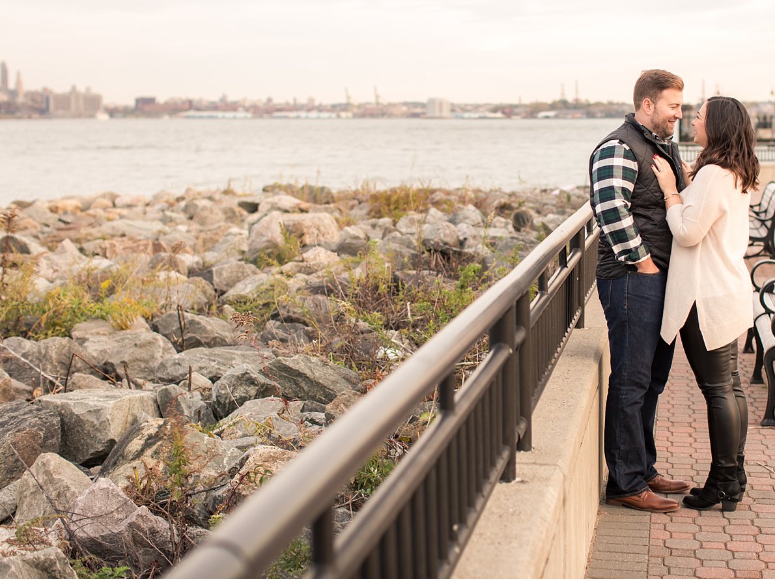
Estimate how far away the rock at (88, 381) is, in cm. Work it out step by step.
Edges: (65, 388), (110, 385)
True span ≈ 35.1 cm
Span in the image = √((110 - 65)² + (388 - 385)²) = 45 px
Focal length ≈ 920 px
Distance = focal length × true span / span in the image = 920 × 35.1 / 45 = 717.6 cm
